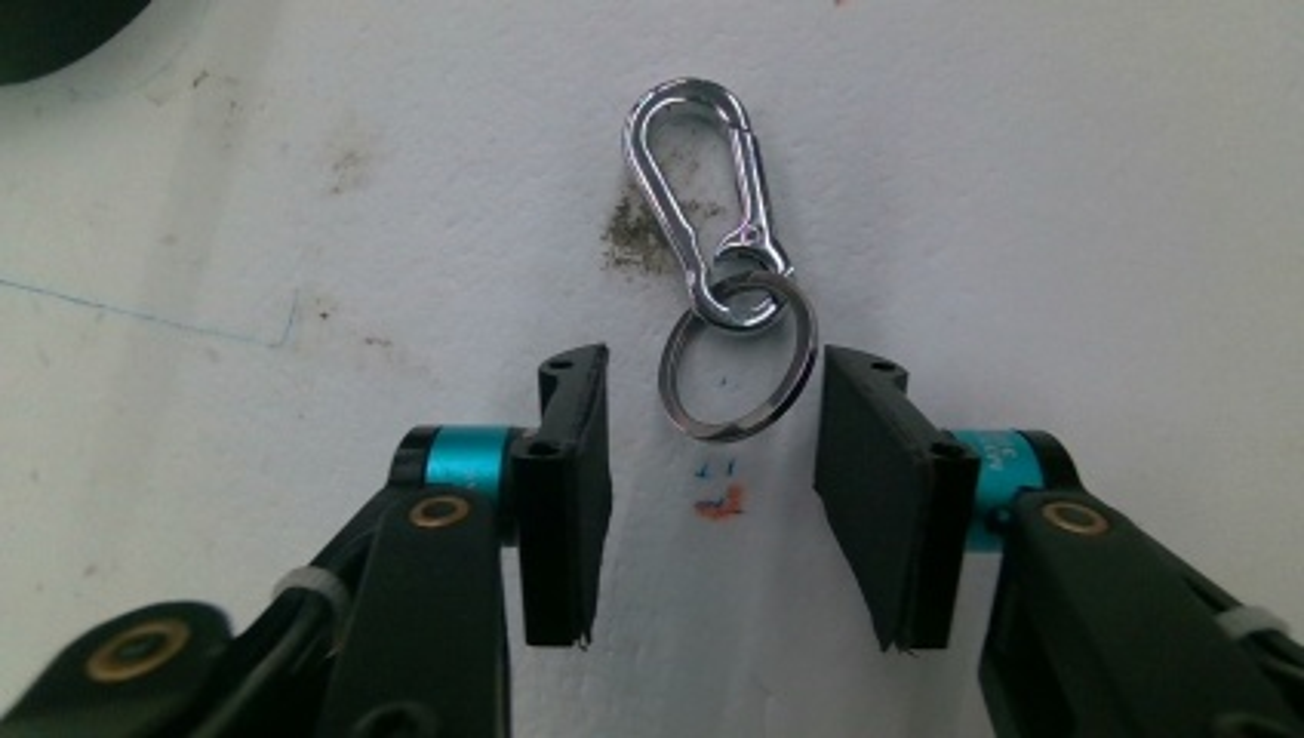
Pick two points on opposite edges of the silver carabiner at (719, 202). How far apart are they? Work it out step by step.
Actual span ≈ 2.0 cm
Opposite edges: (661, 225), (765, 186)
Apparent span = √((765 - 661)² + (225 - 186)²) = 111 px
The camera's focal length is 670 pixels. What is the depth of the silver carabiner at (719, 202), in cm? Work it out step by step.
Depth = focal length · actual span / apparent span = 670 · 2.0 / 111 = 12.1 cm
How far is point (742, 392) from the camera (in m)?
0.118
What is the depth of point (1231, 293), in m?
0.100
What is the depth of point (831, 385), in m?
0.090
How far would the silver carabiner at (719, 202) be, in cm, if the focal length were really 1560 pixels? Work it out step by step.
Depth = focal length · actual span / apparent span = 1560 · 2.0 / 111 = 28.1 cm
